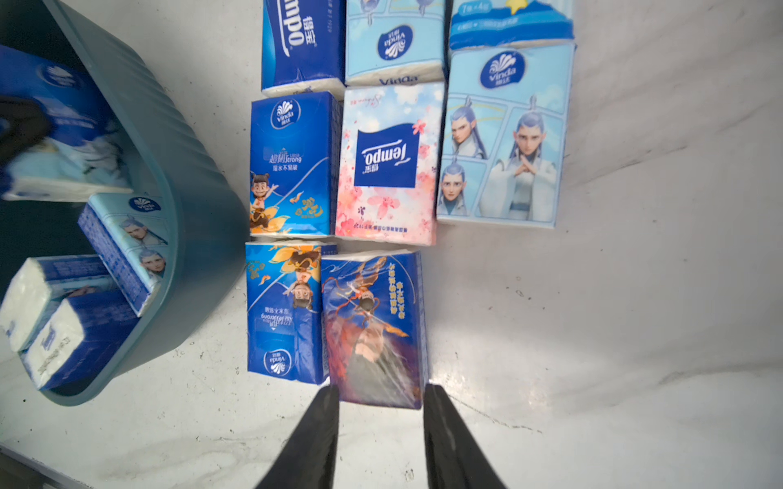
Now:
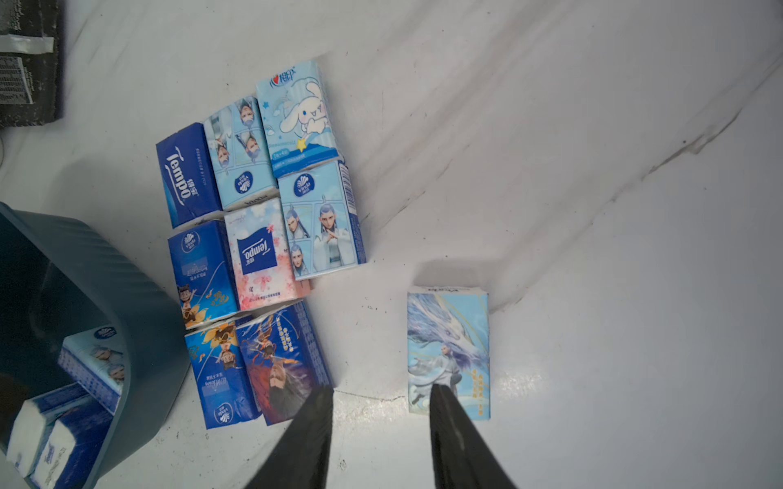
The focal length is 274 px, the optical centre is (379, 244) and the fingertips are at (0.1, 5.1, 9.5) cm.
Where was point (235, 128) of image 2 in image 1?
out of view
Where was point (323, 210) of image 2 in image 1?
[525, 122]
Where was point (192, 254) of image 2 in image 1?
[283, 134]
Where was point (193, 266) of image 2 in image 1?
[282, 151]
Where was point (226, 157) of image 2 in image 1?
out of view
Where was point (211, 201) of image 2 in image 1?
[331, 61]
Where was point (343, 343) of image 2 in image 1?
[461, 327]
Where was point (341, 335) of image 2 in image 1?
[460, 315]
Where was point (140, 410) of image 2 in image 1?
[171, 318]
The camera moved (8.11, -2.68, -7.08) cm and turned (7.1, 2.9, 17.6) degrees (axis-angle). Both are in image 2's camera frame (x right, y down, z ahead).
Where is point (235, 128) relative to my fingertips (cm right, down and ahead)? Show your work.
Same point in image 1: out of view, so can't triangulate
Estimated depth ≈ 21.6 cm
Right of the camera ≈ -11.3 cm
Down from the camera ≈ -8.5 cm
From the fingertips = (right, down, depth) - fingertips = (-11.3, -8.5, 21.6) - (0.1, 5.1, 9.5) = (-11.4, -13.6, 12.1) cm
Between the fingers? no
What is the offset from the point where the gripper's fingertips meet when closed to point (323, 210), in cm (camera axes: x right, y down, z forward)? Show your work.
Same point in image 1: (525, 122)
Lens distortion: small
With the camera's turn undone = (525, 122) rotated by (-7.1, -2.9, -17.6) degrees = (466, 129)
Parallax in x = 466 - 323 = 143 px
Pixels from centre = 466 - 379 = 87 px
Depth = (focal length · move right - pixels from centre · move ahead) / parallax = (274 · 8.11 - 87 · (-7.08)) / 143 = (2222.14 - (-615.96)) / 143 = 2838.1 / 143 = 19.8 cm
Right of the camera ≈ -4.1 cm
Down from the camera ≈ -2.3 cm
From the fingertips = (right, down, depth) - fingertips = (-4.1, -2.3, 19.8) - (0.1, 5.1, 9.5) = (-4.2, -7.4, 10.3) cm
Between the fingers? no
